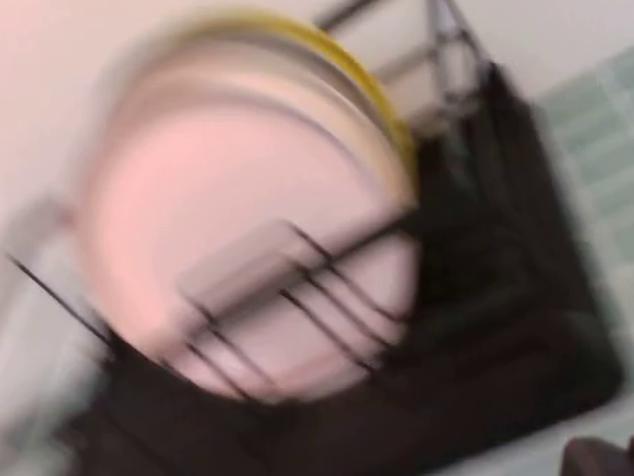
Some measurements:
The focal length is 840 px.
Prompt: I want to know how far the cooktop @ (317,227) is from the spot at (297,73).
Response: cooktop not found

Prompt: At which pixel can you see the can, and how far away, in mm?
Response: not in frame

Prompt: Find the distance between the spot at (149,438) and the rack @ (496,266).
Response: 240 millimeters

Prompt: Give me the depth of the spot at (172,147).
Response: 472 millimeters

